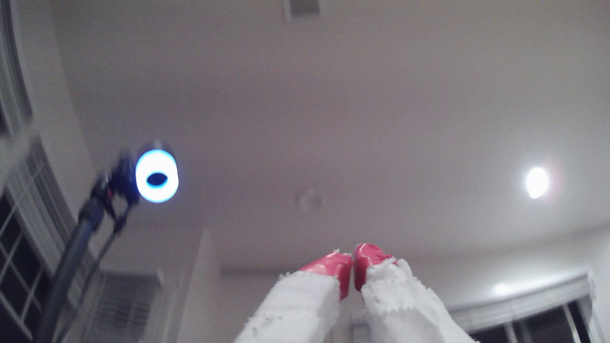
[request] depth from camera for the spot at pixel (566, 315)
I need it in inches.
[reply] 45.3 in
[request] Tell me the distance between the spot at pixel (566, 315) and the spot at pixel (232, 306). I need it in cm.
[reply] 132.1 cm
